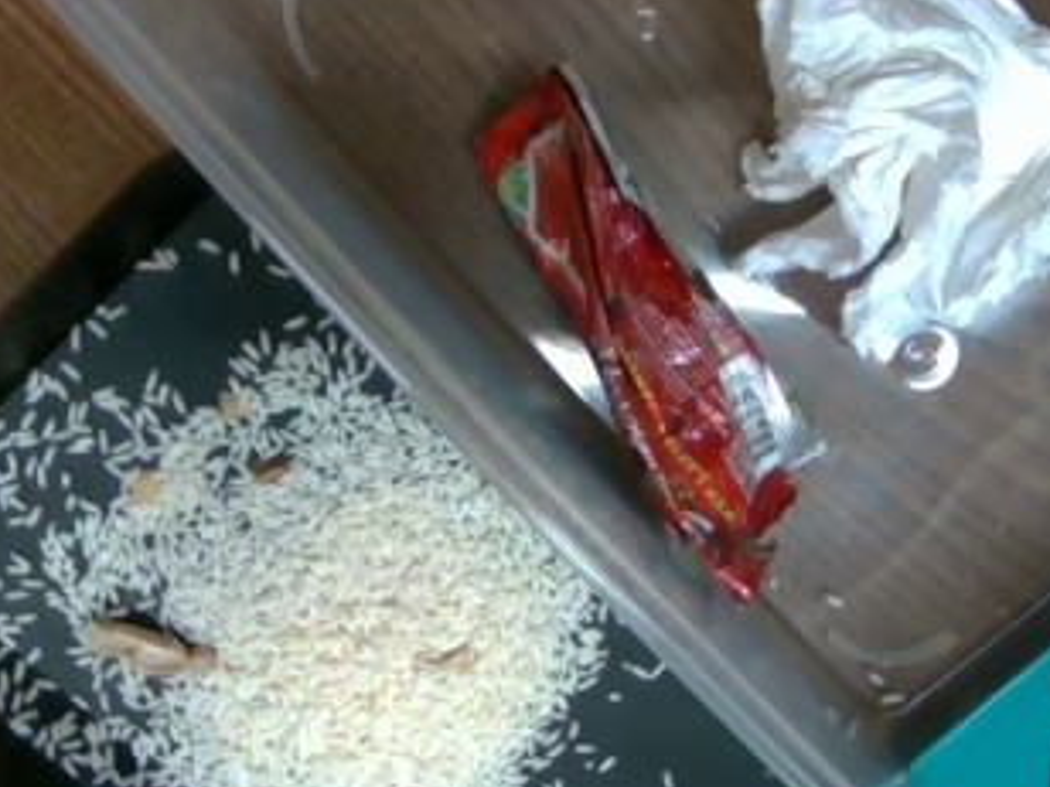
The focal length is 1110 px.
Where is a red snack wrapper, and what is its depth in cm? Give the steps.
Position in the image: (714, 430)
Edge pixels: (521, 99), (767, 528)
Apparent size = sqrt((767 - 521)**2 + (528 - 99)**2) = 495 px
Actual size ~ 12.9 cm
Depth = focal length * actual size / apparent size = 1110 * 12.9 / 495 = 28.9 cm
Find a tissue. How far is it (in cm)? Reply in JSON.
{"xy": [973, 141], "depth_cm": 24.4}
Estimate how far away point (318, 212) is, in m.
0.221
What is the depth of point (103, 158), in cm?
28.8
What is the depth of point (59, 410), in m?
0.298
